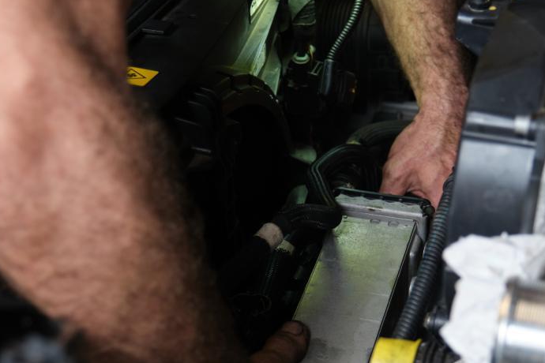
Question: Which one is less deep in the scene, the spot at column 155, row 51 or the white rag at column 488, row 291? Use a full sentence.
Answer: Of the spot at column 155, row 51 and the white rag at column 488, row 291, the camera is closer to the white rag at column 488, row 291.

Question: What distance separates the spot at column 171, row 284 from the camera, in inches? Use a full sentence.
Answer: Relative to the camera, the spot at column 171, row 284 sits at a depth of 41.6 inches.

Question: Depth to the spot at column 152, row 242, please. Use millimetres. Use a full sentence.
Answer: The z-distance from the camera to the spot at column 152, row 242 is 1039 millimetres.

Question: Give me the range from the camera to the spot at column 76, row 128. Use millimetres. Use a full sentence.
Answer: The distance between the lens and the spot at column 76, row 128 is 986 millimetres.

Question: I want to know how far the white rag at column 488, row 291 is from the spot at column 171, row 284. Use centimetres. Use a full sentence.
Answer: The spot at column 171, row 284 lies at a distance from the white rag at column 488, row 291 of about 28.5 centimetres.

